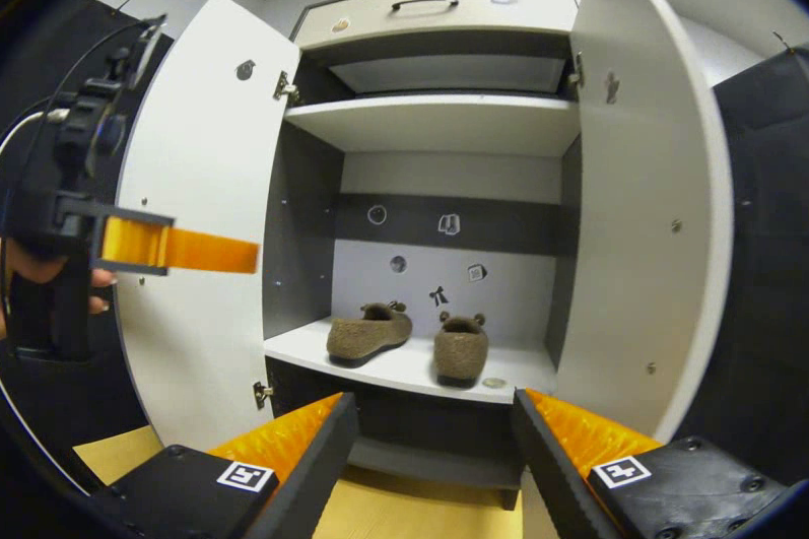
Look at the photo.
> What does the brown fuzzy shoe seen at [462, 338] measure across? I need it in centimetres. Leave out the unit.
7.1
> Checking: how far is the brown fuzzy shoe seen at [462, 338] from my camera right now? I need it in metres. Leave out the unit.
0.404
